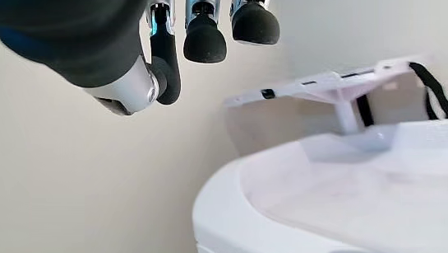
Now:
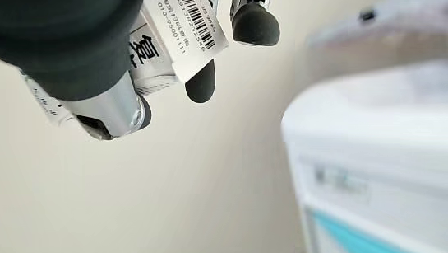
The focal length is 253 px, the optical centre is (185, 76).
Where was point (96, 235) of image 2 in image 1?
out of view
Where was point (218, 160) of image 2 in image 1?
[133, 238]
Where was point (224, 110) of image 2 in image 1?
[142, 181]
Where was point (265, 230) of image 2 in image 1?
out of view
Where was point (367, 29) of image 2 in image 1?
[270, 101]
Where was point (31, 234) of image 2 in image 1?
out of view
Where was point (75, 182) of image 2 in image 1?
out of view
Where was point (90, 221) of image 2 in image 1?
out of view
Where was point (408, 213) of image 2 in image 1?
out of view
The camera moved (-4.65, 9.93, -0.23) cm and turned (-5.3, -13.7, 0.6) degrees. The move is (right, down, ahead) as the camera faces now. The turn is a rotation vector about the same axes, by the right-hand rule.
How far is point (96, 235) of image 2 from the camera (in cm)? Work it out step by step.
Match in image 1: out of view, so can't triangulate
Estimated depth ≈ 51.0 cm
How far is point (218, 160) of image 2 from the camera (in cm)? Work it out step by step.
Match in image 1: (133, 238)
Lens distortion: small
Without the rotation = (133, 238) rotated by (5.3, 13.7, -0.6) degrees = (197, 204)
Disparity in y = 204 - 160 = 44 px
Pixels from centre = 204 - 76 = 128 px
Depth = (focal length × move down - pixels from centre × move ahead) / disparity = (253 × 9.93 - 128 × (-0.23)) / 44 = (2512.29 - (-29.44)) / 44 = 2541.73 / 44 = 57.8 cm
